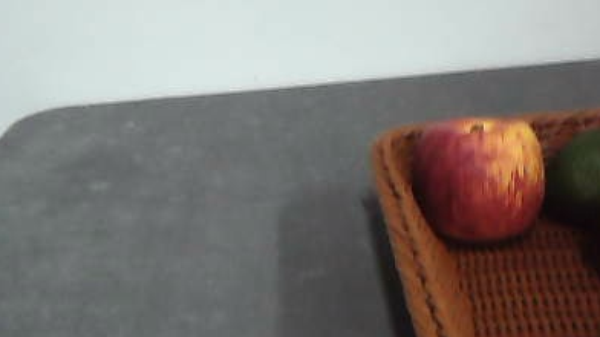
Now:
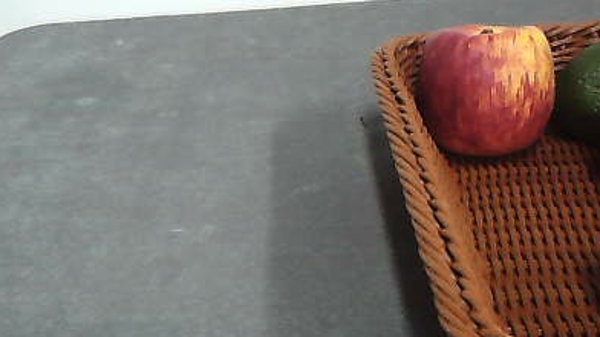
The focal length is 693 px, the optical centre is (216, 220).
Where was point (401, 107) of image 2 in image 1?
[399, 202]
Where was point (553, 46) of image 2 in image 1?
[542, 136]
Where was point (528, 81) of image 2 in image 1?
[518, 175]
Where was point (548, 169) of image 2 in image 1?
[543, 254]
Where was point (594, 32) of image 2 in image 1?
[581, 122]
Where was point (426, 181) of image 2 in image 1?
[423, 279]
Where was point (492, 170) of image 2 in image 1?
[489, 256]
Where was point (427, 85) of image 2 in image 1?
[424, 176]
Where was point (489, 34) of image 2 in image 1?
[479, 131]
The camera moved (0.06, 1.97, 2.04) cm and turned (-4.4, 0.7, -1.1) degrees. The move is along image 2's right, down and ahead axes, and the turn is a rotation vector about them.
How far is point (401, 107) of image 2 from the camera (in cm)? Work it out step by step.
Same point in image 1: (399, 202)
Lens distortion: small
Without the rotation = (399, 202) rotated by (4.4, -0.7, 1.1) degrees = (392, 152)
Shift in y = 152 - 107 = 45 px
Pixels from centre = 152 - 220 = -68 px
Depth = (focal length · move down - pixels from centre · move ahead) / shift = (693 · 1.97 - (-68) · 2.04) / 45 = (1365.21 - (-138.72)) / 45 = 1503.93 / 45 = 33.4 cm
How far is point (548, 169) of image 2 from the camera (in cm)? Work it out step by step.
Same point in image 1: (543, 254)
Lens distortion: small
Without the rotation = (543, 254) rotated by (4.4, -0.7, 1.1) degrees = (532, 207)
Shift in y = 207 - 169 = 38 px
Pixels from centre = 207 - 220 = -13 px
Depth = (focal length · move down - pixels from centre · move ahead) / shift = (693 · 1.97 - (-13) · 2.04) / 38 = (1365.21 - (-26.52)) / 38 = 1391.73 / 38 = 36.6 cm
